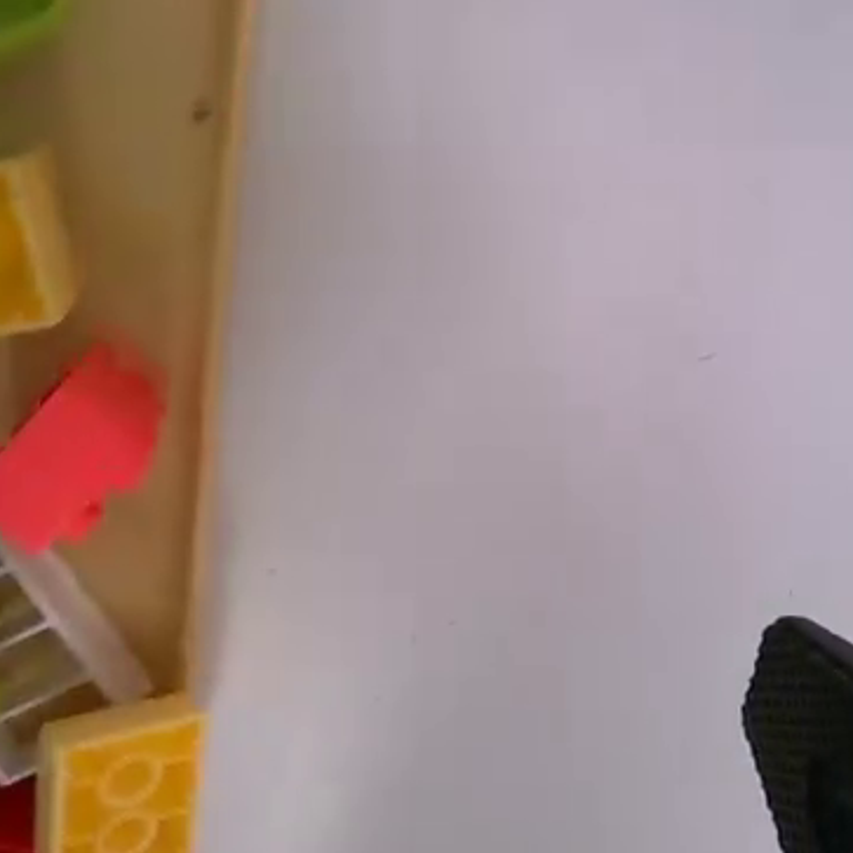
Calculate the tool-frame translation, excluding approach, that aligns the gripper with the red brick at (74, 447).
Left 4.8 centimeters, down 2.2 centimeters
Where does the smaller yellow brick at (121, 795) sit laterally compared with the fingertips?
Left 4.4 centimeters
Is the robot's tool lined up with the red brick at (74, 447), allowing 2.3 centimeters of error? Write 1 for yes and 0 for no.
0
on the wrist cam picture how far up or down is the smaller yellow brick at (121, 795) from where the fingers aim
Down 10.2 centimeters
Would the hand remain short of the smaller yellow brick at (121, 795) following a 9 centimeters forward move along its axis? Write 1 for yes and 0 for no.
0
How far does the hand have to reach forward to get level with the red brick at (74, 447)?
About 7.8 centimeters
